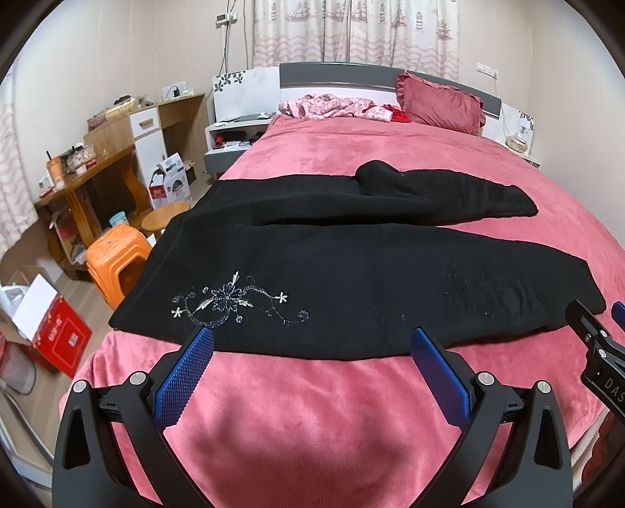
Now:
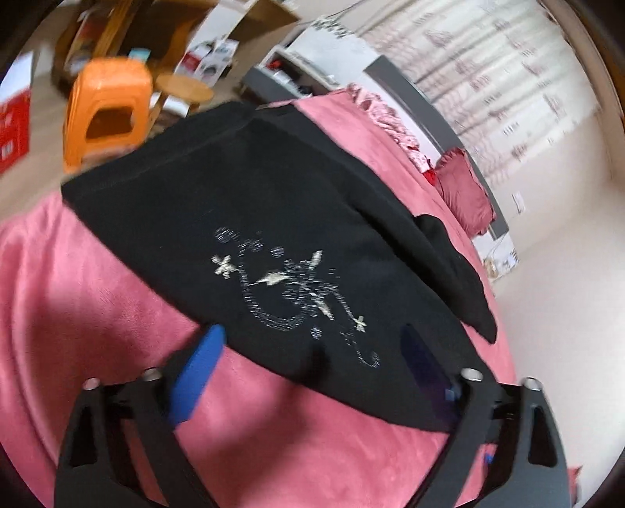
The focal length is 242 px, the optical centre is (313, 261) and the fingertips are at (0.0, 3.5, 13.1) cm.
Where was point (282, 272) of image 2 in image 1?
[210, 298]
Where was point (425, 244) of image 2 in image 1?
[349, 198]
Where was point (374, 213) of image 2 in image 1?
[285, 215]
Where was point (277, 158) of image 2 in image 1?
[202, 235]
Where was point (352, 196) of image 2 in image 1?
[263, 217]
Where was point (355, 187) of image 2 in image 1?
[264, 209]
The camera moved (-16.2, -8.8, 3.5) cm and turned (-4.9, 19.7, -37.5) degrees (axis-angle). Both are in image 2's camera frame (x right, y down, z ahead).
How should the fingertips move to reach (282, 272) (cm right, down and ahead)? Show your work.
Match in image 1: (210, 298)
Lens distortion: too large to triangulate
Estimated depth ≈ 16.4 cm
Right of the camera = (x - centre x) · depth / focal length = (282 - 313) · 16.4 / 242 = -2.1 cm
Down from the camera = (y - centre y) · depth / focal length = (272 - 261) · 16.4 / 242 = 0.7 cm
From the fingertips = (right, down, depth) - fingertips = (-2.1, 0.7, 16.4) - (0.0, 3.5, 13.1) = (-2.1, -2.8, 3.3) cm
Is that point where the fingertips would close? no
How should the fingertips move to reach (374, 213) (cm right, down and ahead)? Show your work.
Match in image 1: (285, 215)
Lens distortion: small
Without the rotation = (285, 215) rotated by (4.9, -19.7, 37.5) degrees = (245, 153)
Parallax in x = 245 - 374 = -129 px
Pixels from centre = 245 - 313 = -68 px
Depth = (focal length · move right - pixels from centre · move ahead) / parallax = (242 · (-16.2) - (-68) · 3.5) / (-129) = (-3920.4 - (-238)) / (-129) = -3682.4 / (-129) = 28.5 cm
Right of the camera ≈ 7.5 cm
Down from the camera ≈ -5.8 cm
From the fingertips = (right, down, depth) - fingertips = (7.5, -5.8, 28.5) - (0.0, 3.5, 13.1) = (7.5, -9.3, 15.4) cm
Is that point where the fingertips would close? no
